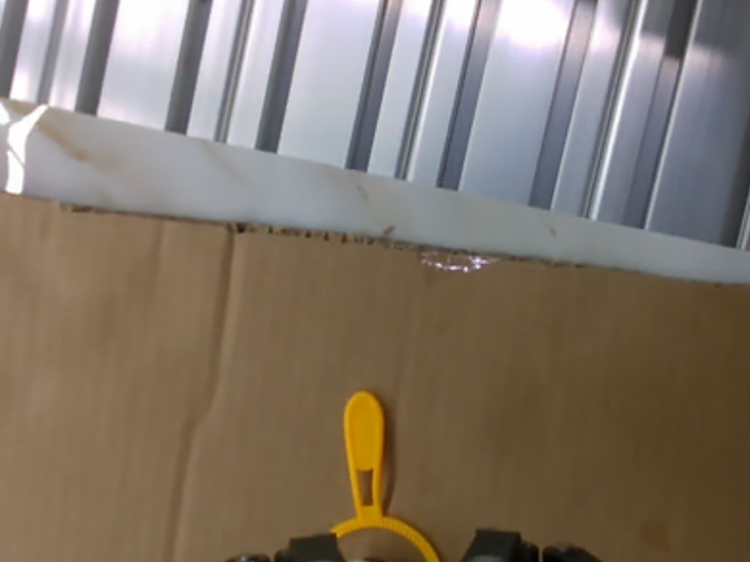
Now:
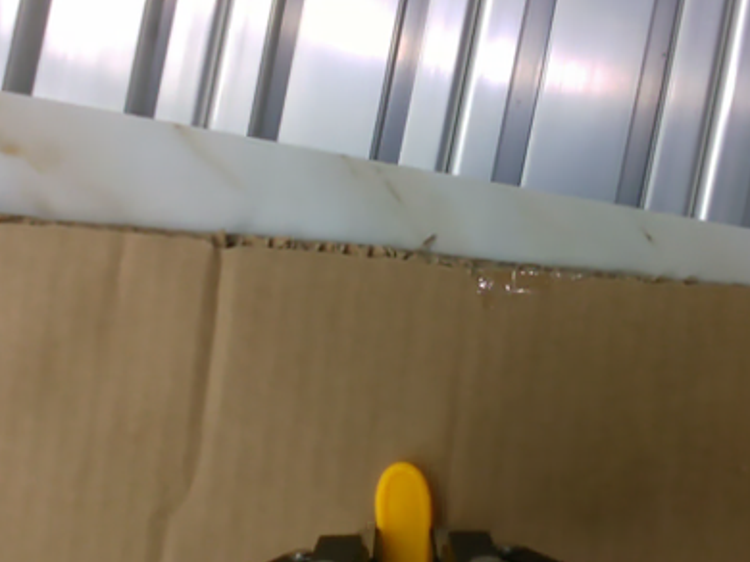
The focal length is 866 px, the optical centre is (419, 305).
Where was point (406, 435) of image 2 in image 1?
[366, 373]
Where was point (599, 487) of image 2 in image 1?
[507, 416]
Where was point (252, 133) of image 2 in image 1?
[259, 147]
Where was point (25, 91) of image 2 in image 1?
[93, 107]
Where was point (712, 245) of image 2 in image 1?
[599, 239]
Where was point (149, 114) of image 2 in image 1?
[182, 131]
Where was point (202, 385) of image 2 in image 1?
[219, 334]
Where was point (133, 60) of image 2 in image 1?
[171, 90]
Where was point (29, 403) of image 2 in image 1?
[96, 343]
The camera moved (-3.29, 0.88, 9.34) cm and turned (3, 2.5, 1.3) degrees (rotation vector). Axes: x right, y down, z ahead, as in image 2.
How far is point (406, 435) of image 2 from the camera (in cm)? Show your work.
Match in image 1: (366, 373)
Lens distortion: small
Without the rotation = (366, 373) rotated by (-3, -2.5, -1.3) degrees = (330, 421)
Parallax in x = 330 - 406 = -76 px
Pixels from centre = 330 - 419 = -89 px
Depth = (focal length × move right - pixels from centre × move ahead) / parallax = (866 × (-3.29) - (-89) × 9.34) / (-76) = (-2849.14 - (-831.26)) / (-76) = -2017.88 / (-76) = 26.6 cm
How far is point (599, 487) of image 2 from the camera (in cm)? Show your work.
Match in image 1: (507, 416)
Lens distortion: small
Without the rotation = (507, 416) rotated by (-3, -2.5, -1.3) degrees = (473, 460)
Parallax in x = 473 - 599 = -126 px
Pixels from centre = 473 - 419 = 54 px
Depth = (focal length × move right - pixels from centre × move ahead) / parallax = (866 × (-3.29) - 54 × 9.34) / (-126) = (-2849.14 - 504.36) / (-126) = -3353.5 / (-126) = 26.6 cm
